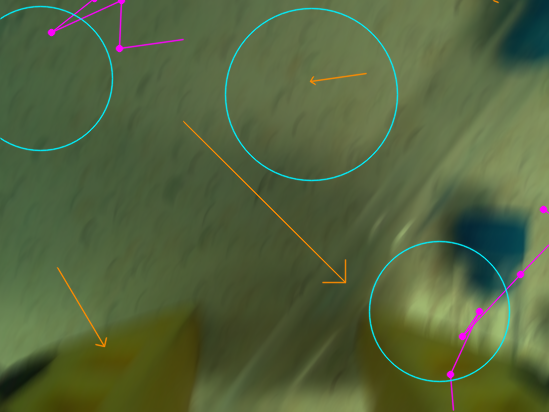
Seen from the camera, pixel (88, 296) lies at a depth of 98 mm.
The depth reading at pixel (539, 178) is 89 mm.
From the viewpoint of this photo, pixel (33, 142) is 92 mm away.
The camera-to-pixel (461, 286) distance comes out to 92 mm.
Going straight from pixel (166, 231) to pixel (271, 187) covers 32 mm.
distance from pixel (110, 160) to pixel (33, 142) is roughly 22 mm
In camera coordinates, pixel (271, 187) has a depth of 92 mm.
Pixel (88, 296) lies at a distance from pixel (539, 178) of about 131 mm.
